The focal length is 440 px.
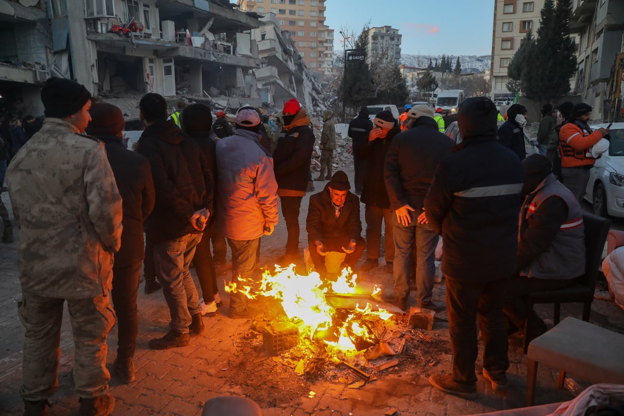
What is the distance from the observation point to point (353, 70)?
3369cm

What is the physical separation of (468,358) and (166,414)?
2.26 metres

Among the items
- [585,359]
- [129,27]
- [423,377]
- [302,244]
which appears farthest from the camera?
[129,27]

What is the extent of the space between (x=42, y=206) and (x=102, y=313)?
813mm

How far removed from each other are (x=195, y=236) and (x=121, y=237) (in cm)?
92

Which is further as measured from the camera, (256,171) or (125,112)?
(125,112)

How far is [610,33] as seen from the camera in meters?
27.5

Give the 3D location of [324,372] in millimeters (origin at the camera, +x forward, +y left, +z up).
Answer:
(3643, -102, -1378)

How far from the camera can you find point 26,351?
116 inches

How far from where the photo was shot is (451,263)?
10.5ft

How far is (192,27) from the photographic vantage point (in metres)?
32.2

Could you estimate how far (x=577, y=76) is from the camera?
4228cm

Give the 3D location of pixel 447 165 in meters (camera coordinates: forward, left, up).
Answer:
(3.10, -0.97, 0.30)

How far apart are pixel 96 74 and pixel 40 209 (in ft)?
77.4

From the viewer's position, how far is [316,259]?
18.5 ft

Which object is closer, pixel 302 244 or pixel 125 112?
pixel 302 244

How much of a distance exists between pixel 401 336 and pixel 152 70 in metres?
27.2

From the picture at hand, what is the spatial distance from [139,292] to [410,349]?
3.38 meters

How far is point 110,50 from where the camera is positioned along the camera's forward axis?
24422 mm

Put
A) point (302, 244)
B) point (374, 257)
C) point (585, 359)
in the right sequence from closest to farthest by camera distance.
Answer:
point (585, 359) → point (374, 257) → point (302, 244)

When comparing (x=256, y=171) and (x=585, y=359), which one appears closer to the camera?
(x=585, y=359)

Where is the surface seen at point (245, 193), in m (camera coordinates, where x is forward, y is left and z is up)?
(4.53, 0.69, 0.15)

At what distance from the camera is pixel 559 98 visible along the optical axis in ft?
128
